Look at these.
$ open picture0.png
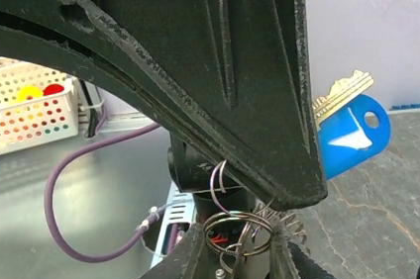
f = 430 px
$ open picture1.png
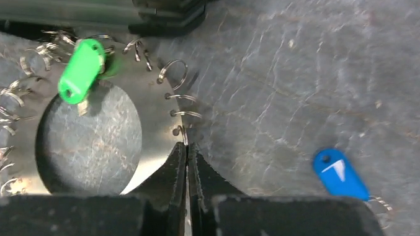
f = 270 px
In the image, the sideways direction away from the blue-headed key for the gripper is left.
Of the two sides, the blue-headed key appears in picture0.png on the right.
